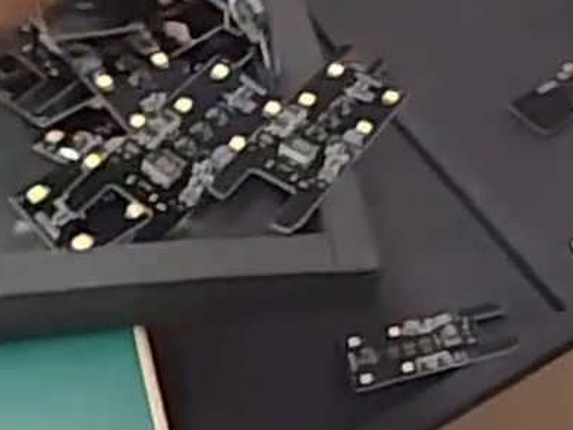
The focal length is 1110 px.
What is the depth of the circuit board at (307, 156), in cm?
45.7
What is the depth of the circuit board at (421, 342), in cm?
66.7
